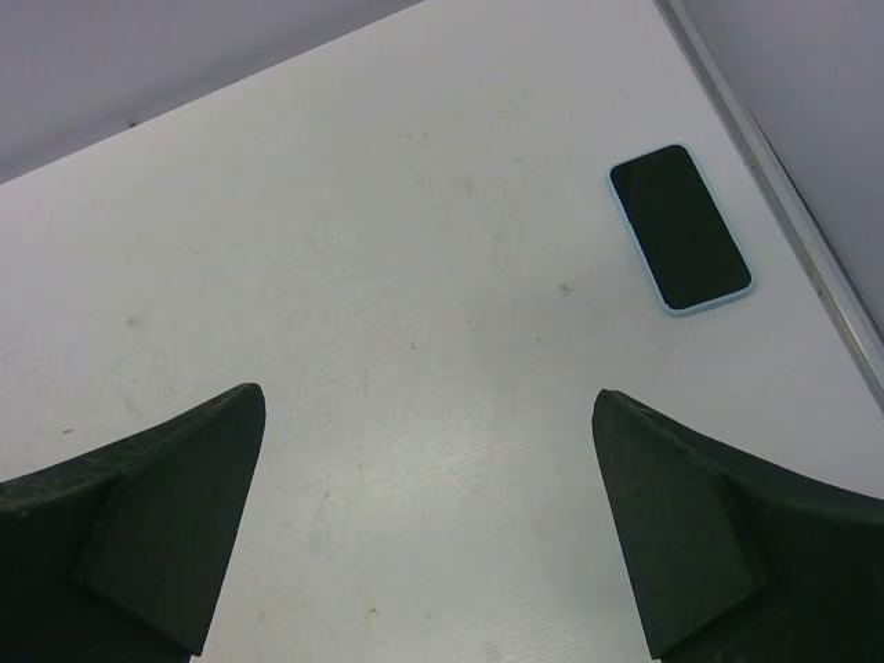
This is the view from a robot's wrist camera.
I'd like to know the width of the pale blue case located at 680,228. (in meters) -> 0.071 meters.
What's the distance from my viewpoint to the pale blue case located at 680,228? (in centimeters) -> 45.7 centimeters.
